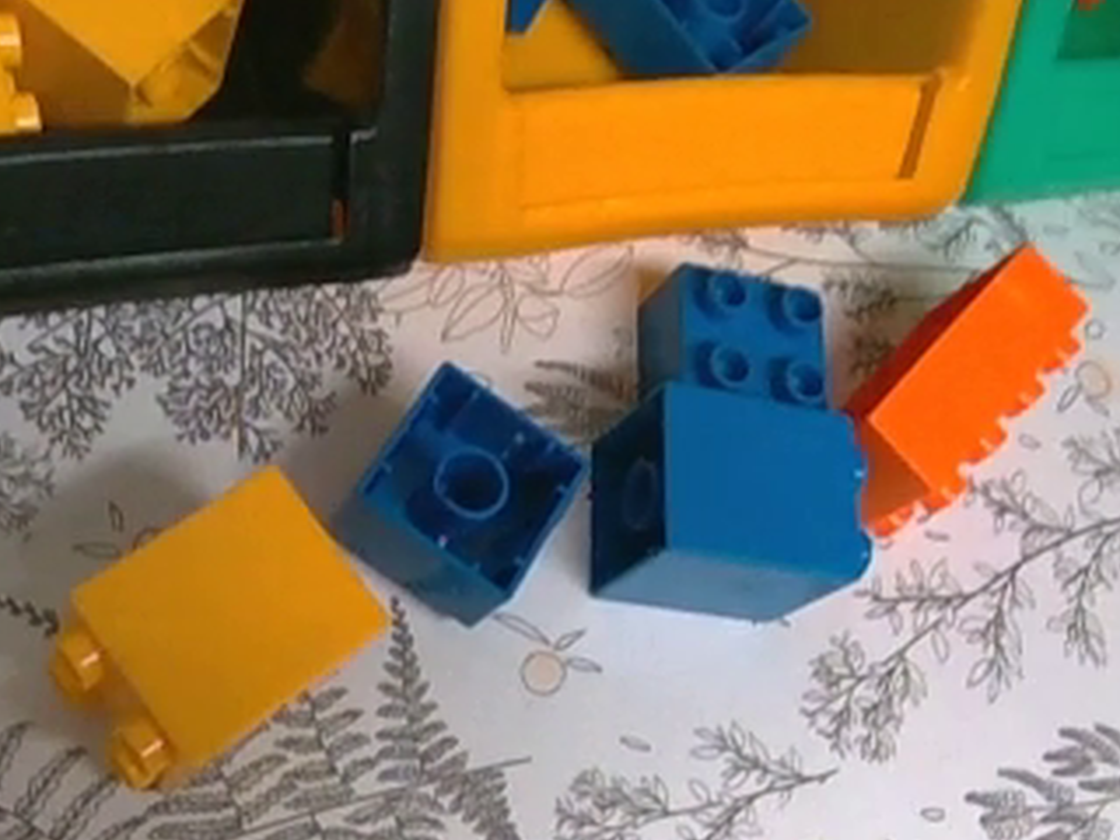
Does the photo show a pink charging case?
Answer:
no
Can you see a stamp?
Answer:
no
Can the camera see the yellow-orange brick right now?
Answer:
yes
